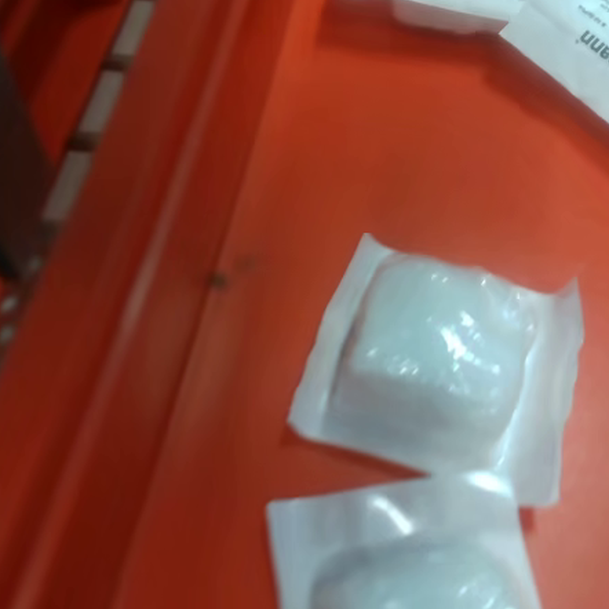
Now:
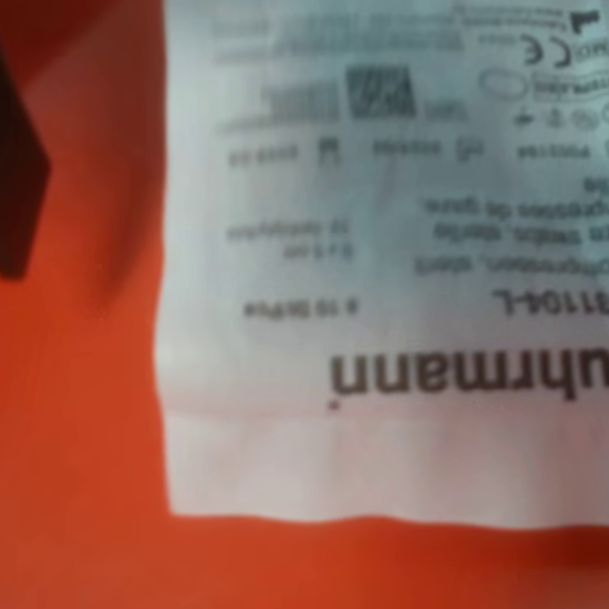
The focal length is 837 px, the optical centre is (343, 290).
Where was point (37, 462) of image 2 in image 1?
out of view
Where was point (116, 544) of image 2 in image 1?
out of view
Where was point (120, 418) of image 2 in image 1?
out of view
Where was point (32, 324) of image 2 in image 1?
out of view
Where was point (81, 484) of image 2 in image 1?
out of view
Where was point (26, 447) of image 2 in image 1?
out of view
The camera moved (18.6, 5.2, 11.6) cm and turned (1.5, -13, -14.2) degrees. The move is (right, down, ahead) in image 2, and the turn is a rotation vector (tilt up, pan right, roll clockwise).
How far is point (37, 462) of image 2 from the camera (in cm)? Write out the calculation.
In image 1: out of view, so can't triangulate
Depth by eye ~ 11.3 cm
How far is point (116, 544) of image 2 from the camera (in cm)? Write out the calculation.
In image 1: out of view, so can't triangulate
Depth by eye ~ 10.6 cm
